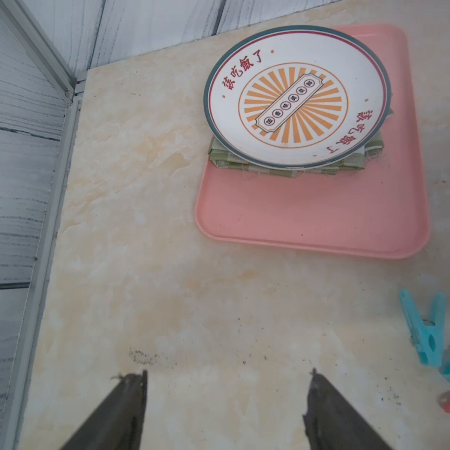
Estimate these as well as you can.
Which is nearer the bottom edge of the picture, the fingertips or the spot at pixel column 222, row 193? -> the fingertips
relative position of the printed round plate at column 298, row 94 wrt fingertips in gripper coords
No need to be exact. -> right by 97mm; up by 93mm; forward by 268mm
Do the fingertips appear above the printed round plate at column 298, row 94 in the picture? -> no
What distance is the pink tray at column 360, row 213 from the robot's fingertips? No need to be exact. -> 217mm
